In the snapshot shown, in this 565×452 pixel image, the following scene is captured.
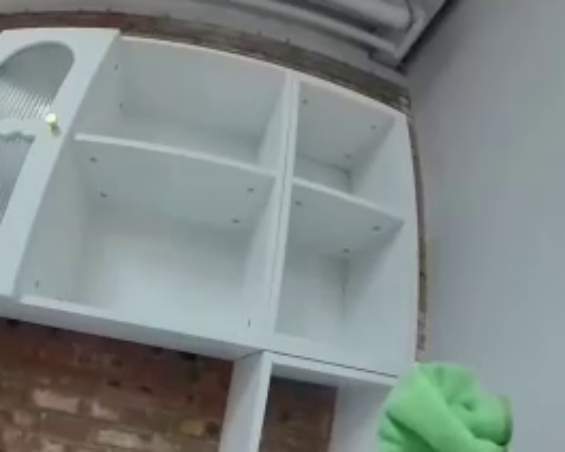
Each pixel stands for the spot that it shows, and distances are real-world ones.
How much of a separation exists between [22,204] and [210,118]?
58.5 cm

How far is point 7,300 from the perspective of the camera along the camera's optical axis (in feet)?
1.307

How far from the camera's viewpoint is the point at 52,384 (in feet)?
1.869

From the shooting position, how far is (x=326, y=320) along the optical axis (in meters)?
0.824

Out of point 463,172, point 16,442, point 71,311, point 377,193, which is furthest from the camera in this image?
point 463,172

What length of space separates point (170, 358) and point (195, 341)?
24.4cm

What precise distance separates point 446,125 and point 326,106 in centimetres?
67.3

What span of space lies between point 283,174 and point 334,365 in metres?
0.368

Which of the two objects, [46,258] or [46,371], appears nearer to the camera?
[46,258]

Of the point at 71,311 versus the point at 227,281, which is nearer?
the point at 71,311

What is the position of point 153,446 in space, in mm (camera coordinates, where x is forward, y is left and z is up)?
(585, 292, -501)

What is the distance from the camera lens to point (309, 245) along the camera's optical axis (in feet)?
2.859

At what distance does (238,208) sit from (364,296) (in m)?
0.360

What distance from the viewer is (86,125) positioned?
62.5cm

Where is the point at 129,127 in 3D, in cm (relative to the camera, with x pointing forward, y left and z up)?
(87.4, 40.2, 29.5)

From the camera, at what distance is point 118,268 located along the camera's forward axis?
69.8 cm

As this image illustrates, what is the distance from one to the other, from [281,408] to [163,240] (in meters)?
0.519

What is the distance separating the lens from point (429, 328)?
102.7 centimetres

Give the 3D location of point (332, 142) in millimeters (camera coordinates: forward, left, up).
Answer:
(974, -141, 235)

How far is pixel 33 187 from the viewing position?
46.7 cm

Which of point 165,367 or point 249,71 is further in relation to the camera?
point 249,71

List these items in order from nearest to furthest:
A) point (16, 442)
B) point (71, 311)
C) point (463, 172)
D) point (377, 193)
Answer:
point (71, 311) → point (16, 442) → point (377, 193) → point (463, 172)

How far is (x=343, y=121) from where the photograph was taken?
0.909m
